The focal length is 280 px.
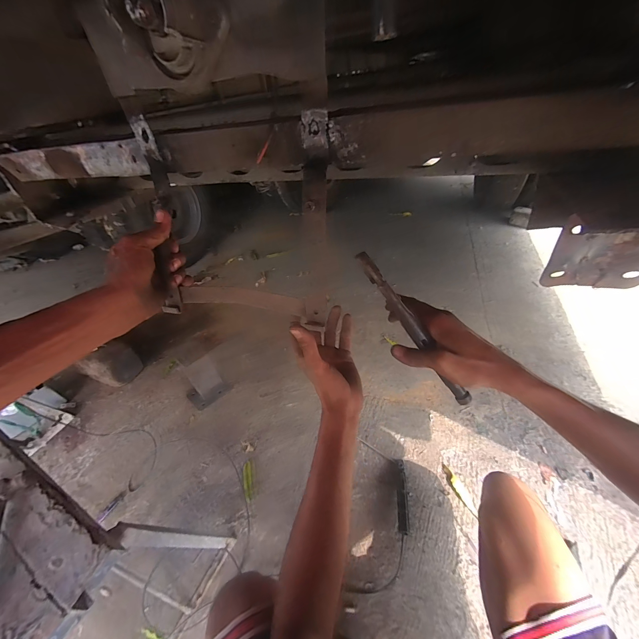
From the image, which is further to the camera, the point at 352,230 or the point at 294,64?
the point at 352,230

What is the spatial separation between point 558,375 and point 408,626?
0.943 m

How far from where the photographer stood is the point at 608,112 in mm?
212

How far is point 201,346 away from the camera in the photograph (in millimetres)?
1056

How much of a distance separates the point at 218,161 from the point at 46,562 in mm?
657

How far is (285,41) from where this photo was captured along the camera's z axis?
0.764 ft

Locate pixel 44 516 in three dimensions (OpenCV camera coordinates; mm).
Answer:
(-480, 344, 495)

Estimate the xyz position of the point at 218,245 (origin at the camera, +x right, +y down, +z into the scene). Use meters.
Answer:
(-0.929, -0.679, 2.589)

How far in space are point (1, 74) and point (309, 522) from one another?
2.288 feet

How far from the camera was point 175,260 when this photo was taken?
1.202 ft

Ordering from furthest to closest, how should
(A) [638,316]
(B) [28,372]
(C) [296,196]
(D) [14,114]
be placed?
(C) [296,196] > (A) [638,316] > (D) [14,114] > (B) [28,372]

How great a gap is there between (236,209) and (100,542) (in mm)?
2535

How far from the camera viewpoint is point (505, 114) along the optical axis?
0.226m

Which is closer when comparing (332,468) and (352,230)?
(332,468)

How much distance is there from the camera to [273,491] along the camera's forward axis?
0.866 meters

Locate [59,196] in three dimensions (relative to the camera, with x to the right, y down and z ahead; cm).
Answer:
(-47.2, -22.4, 51.4)

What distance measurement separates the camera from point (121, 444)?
3.566 feet

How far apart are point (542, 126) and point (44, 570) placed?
84.0 cm

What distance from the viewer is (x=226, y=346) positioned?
139.5 cm

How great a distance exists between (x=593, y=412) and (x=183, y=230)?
2421 millimetres

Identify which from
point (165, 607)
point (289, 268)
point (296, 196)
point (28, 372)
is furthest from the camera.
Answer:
point (296, 196)

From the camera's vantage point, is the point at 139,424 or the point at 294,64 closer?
the point at 294,64

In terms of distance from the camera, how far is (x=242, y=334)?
4.642ft
